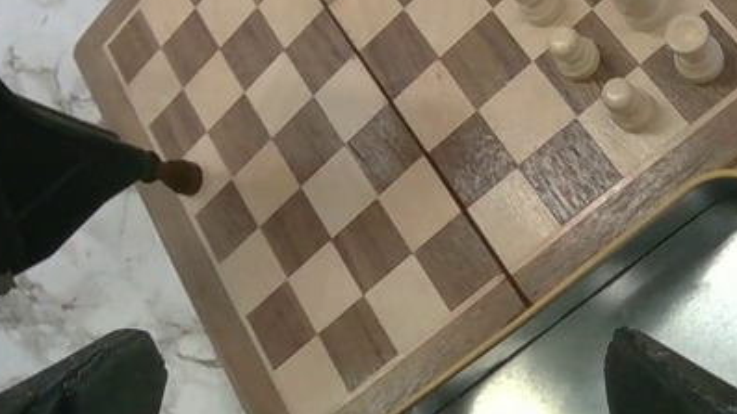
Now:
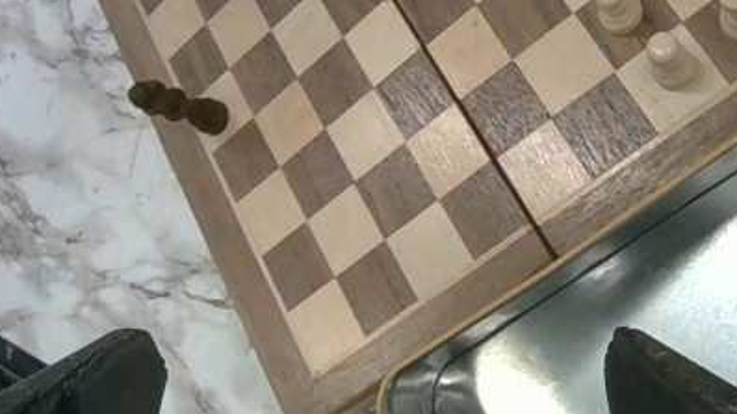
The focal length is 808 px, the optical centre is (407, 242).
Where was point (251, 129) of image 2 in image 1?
[230, 190]
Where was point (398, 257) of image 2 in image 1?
[377, 312]
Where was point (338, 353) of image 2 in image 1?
[324, 410]
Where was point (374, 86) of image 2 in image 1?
[345, 143]
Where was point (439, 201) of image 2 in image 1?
[413, 254]
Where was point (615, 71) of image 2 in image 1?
[577, 117]
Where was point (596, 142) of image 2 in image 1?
[563, 188]
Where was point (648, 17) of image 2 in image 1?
[606, 62]
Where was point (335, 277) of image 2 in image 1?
[317, 334]
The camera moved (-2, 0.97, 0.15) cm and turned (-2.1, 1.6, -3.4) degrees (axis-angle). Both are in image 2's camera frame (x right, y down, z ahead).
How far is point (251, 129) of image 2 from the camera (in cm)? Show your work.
Same point in image 1: (230, 190)
Lens distortion: small
Without the rotation = (230, 190) rotated by (2.1, -1.6, 3.4) degrees = (210, 149)
Parallax in x = 210 − 251 = -41 px
Pixels from centre = 210 − 407 = -197 px
Depth = (focal length × move right − pixels from centre × move ahead) ÷ parallax = (808 × (-2) − (-197) × 0.15) ÷ (-41) = (-1616 − (-29.55)) ÷ (-41) = -1586.45 ÷ (-41) = 38.7 cm
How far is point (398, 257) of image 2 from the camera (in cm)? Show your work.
Same point in image 1: (377, 312)
Lens distortion: small
Without the rotation = (377, 312) rotated by (2.1, -1.6, 3.4) degrees = (351, 280)
Parallax in x = 351 − 398 = -47 px
Pixels from centre = 351 − 407 = -56 px
Depth = (focal length × move right − pixels from centre × move ahead) ÷ parallax = (808 × (-2) − (-56) × 0.15) ÷ (-47) = (-1616 − (-8.4)) ÷ (-47) = -1607.6 ÷ (-47) = 34.2 cm
